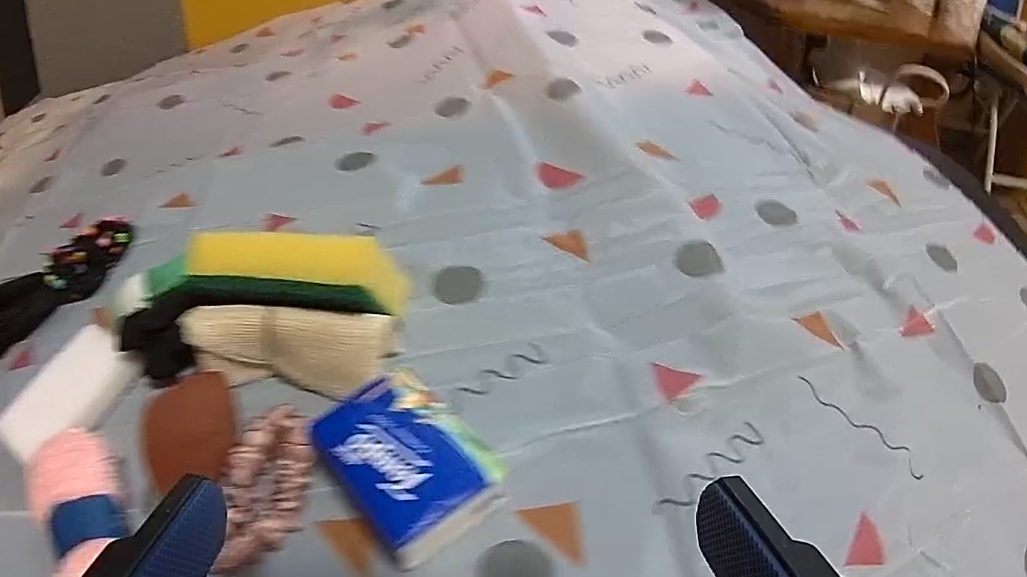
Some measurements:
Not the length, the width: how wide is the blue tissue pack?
54 mm
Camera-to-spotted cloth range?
303 mm
